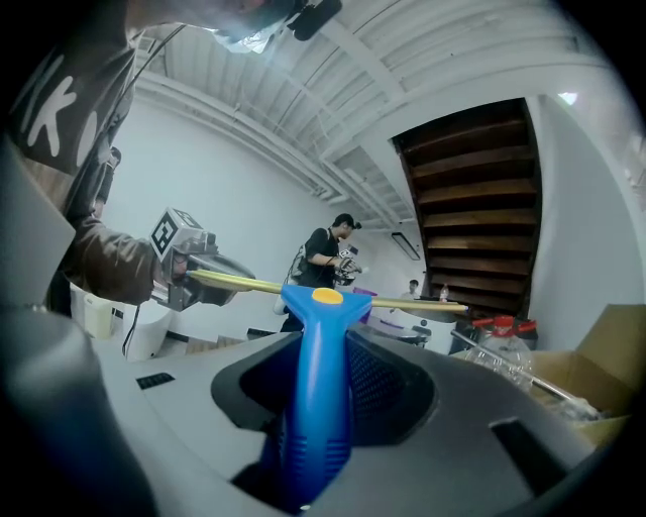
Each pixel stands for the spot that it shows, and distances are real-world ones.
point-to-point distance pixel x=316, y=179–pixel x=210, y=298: 2.0 m
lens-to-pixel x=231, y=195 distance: 1.6 m
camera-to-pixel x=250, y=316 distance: 1.8 m
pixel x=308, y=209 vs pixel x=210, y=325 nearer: pixel x=210, y=325
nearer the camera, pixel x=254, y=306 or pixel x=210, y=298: pixel x=210, y=298
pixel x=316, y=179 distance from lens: 1.9 m
